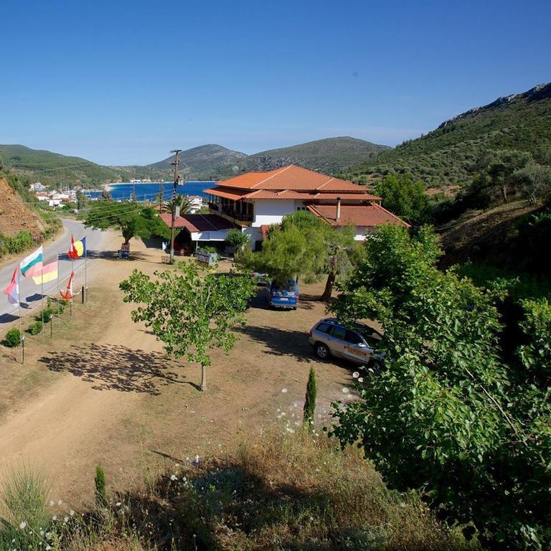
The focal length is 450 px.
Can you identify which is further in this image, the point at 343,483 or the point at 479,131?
the point at 479,131

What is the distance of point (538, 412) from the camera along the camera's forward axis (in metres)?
4.82

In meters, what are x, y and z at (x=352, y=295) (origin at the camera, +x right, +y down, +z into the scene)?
(2.66, 0.70, 15.65)

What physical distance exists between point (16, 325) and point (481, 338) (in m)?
18.5

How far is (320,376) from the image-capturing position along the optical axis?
15945 millimetres

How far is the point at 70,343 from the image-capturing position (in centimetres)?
1762

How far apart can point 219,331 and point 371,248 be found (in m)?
6.73

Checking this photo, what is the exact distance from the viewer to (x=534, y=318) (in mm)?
7215

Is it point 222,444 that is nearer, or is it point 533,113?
point 222,444

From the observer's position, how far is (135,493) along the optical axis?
841 centimetres

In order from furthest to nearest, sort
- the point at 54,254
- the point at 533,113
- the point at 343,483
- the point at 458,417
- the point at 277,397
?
1. the point at 533,113
2. the point at 54,254
3. the point at 277,397
4. the point at 343,483
5. the point at 458,417

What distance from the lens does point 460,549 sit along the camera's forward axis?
5406 mm

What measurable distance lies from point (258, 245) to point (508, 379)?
116ft

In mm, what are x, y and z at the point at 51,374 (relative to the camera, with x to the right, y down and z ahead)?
(-7234, 3183, 14664)

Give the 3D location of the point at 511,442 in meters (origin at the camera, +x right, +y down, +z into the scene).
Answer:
(2.17, 1.53, 4.16)

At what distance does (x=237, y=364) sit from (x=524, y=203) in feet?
87.4

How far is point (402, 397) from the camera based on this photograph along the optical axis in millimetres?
4453

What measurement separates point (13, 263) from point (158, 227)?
1076 cm

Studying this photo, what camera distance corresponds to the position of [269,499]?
299 inches

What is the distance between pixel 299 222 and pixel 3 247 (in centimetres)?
2366

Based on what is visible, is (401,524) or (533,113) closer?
(401,524)

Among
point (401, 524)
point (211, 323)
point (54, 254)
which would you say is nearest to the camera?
point (401, 524)

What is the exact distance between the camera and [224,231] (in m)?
42.1
